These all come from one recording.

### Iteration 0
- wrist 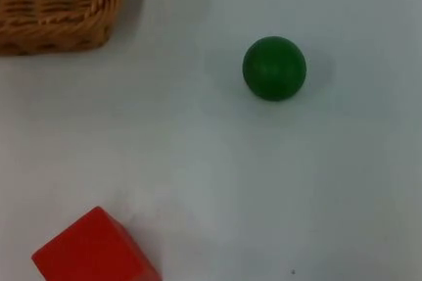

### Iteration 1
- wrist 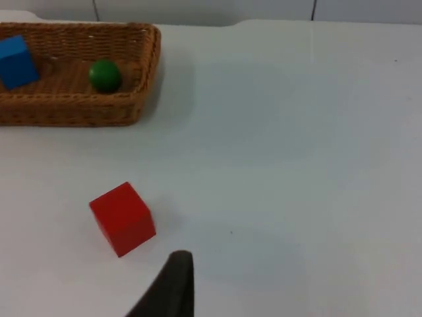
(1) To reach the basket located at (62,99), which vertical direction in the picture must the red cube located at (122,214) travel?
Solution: Up.
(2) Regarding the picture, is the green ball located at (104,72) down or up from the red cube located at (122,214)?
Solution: Up.
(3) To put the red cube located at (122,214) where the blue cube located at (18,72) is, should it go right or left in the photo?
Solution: Left.
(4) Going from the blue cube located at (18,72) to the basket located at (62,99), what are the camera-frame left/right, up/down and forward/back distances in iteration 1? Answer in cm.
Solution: Right: 9.2 centimeters, down: 5.2 centimeters and back: 8.1 centimeters.
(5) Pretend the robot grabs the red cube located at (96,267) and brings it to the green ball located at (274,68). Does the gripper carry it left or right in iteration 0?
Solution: Right.
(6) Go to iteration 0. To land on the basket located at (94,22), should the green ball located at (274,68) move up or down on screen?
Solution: Up.
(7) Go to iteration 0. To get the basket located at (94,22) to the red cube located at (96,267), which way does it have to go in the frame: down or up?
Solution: Down.
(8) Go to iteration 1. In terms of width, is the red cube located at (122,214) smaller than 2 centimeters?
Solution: No.
